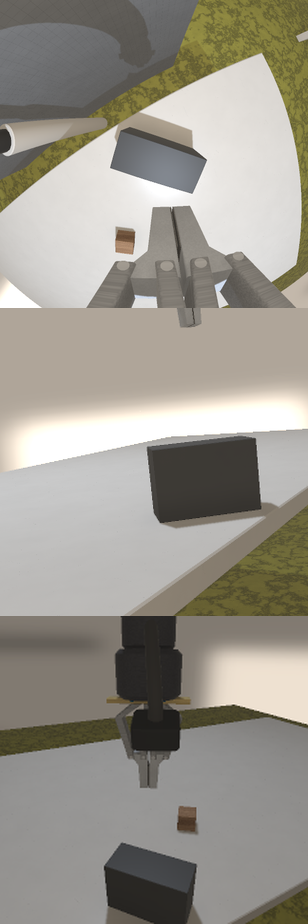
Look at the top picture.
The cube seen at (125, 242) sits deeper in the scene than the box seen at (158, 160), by 3.9 in.
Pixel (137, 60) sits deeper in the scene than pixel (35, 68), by 14.6 in.
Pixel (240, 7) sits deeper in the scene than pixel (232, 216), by 22.9 in.
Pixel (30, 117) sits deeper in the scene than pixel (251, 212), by 6.3 in.
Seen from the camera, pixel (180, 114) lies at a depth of 12.7 in.
